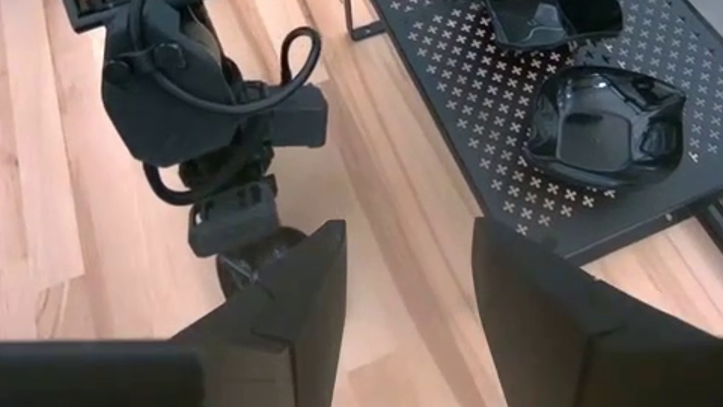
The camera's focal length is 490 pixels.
In the left-right direction, the glossy black plate at (x=606, y=139) is displaced from the claw by 143 millimeters right.
For the fingertips to be even with the glossy black plate at (x=606, y=139), the arm must advance 201 millimeters.
